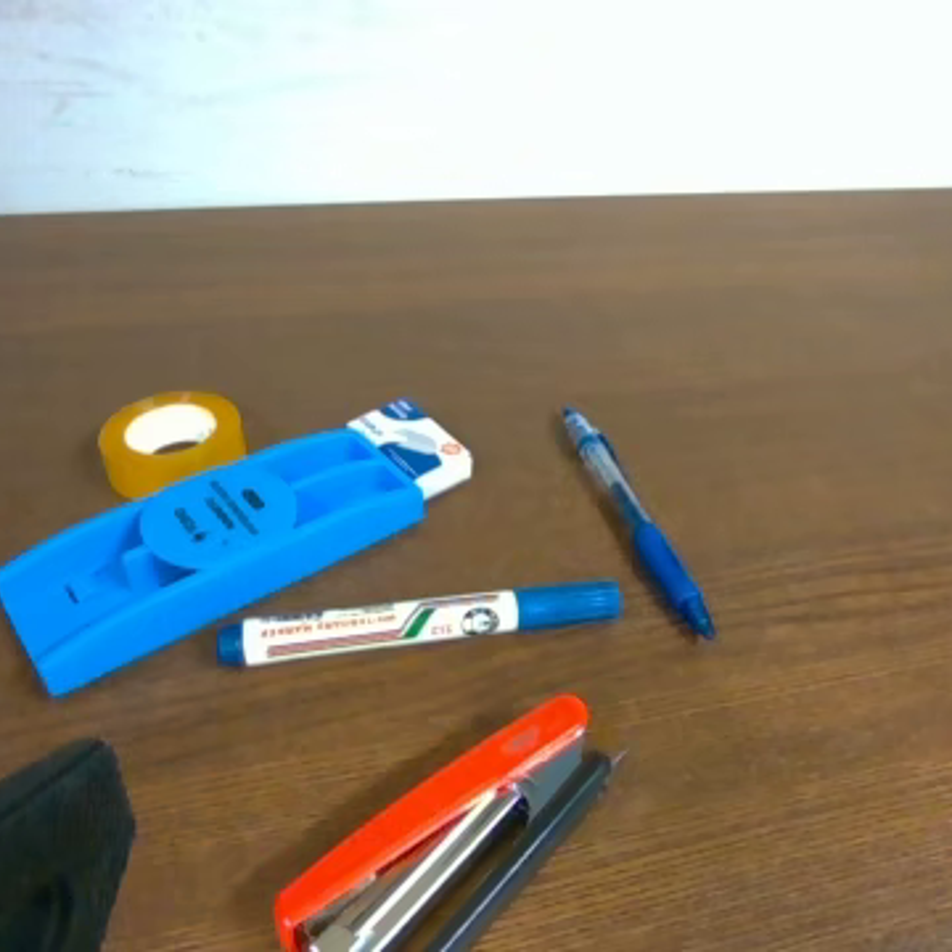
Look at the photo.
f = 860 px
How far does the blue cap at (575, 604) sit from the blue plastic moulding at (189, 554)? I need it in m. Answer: That's roughly 0.135 metres.
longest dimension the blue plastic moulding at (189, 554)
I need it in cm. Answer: My estimate is 17.2 centimetres.
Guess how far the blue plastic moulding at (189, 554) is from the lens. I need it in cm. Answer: Around 29.2 centimetres.
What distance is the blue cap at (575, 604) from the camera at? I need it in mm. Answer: About 311 millimetres.
